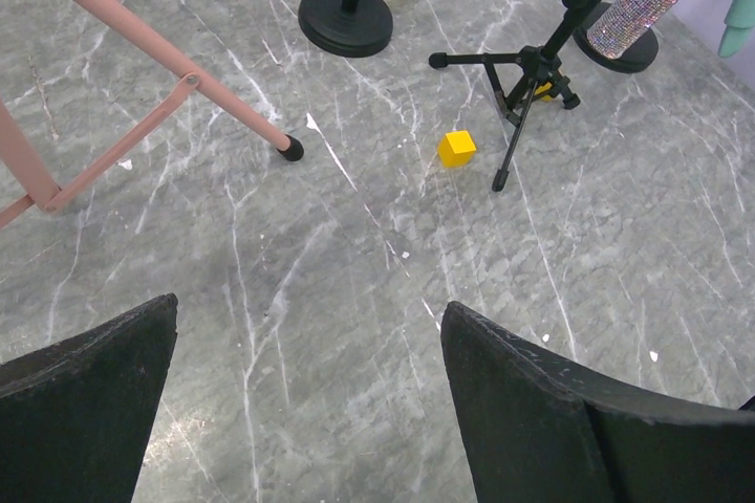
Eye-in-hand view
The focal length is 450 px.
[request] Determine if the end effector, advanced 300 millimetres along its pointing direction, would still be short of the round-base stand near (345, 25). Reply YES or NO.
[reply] YES
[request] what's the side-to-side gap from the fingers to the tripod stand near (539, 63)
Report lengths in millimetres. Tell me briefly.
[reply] 204 millimetres to the right, more or less.
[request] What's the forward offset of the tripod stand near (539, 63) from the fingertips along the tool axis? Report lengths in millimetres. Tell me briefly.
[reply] Close to 331 millimetres.
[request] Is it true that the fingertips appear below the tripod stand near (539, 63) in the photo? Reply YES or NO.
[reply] YES.
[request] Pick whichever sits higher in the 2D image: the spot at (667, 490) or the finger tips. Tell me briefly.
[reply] The finger tips are higher in the 2D image.
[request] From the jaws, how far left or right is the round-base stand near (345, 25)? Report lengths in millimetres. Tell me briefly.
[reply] About 22 millimetres to the right, I think.
